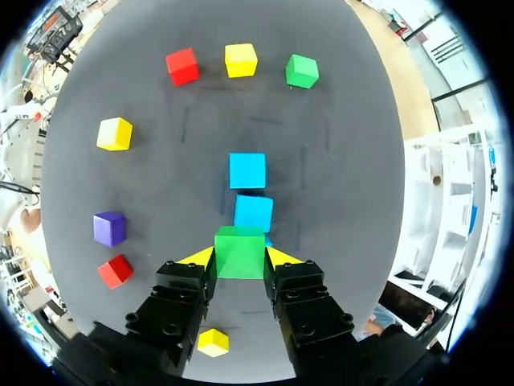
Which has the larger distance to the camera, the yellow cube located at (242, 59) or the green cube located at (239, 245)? yellow cube
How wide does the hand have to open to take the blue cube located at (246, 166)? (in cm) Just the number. 2.9
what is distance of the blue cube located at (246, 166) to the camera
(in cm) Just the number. 14.1
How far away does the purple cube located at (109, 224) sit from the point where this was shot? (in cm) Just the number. 12.9
